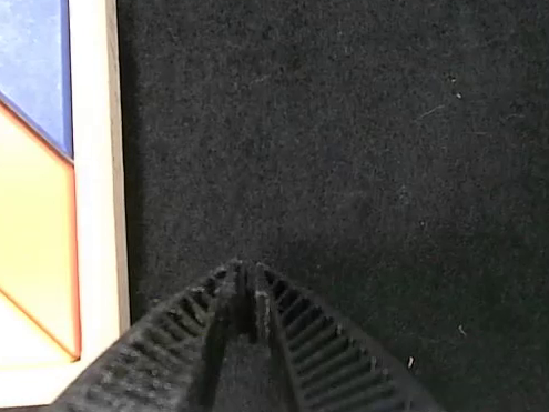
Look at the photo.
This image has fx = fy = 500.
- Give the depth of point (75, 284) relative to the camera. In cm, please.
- 13.4 centimetres.
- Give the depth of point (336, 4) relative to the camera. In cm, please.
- 14.2 centimetres.
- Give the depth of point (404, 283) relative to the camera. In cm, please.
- 13.5 centimetres.
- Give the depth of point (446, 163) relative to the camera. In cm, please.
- 13.7 centimetres.
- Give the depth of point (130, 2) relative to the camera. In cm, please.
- 14.4 centimetres.
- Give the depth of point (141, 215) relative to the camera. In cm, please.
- 13.9 centimetres.
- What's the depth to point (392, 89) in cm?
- 13.9 centimetres.
